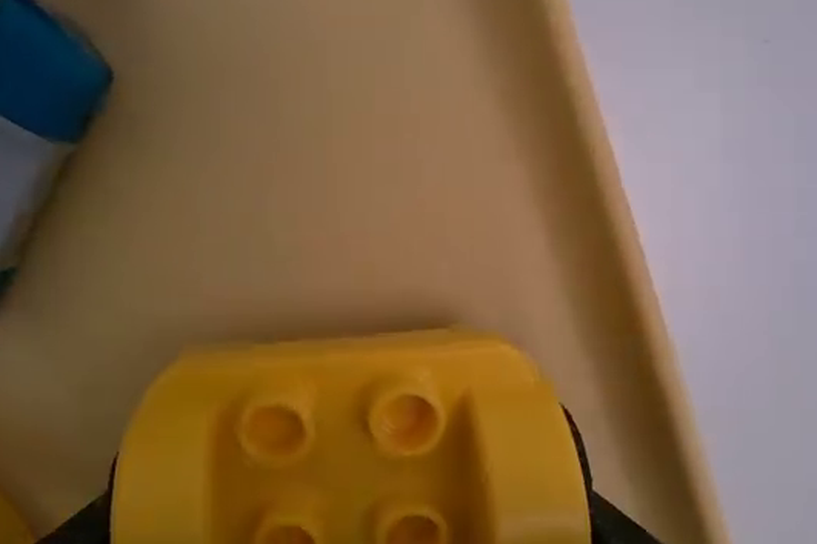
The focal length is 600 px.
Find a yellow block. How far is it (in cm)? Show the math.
Location: (376, 494)
Opposite edges: (114, 493), (583, 493)
Apparent size = 583 - 114 = 469 px
Physical size ≈ 5.4 cm
Depth = focal length * physical size / apparent size = 600 * 5.4 / 469 = 6.9 cm
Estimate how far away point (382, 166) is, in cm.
9.1
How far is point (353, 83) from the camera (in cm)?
8.8
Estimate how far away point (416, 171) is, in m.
0.09
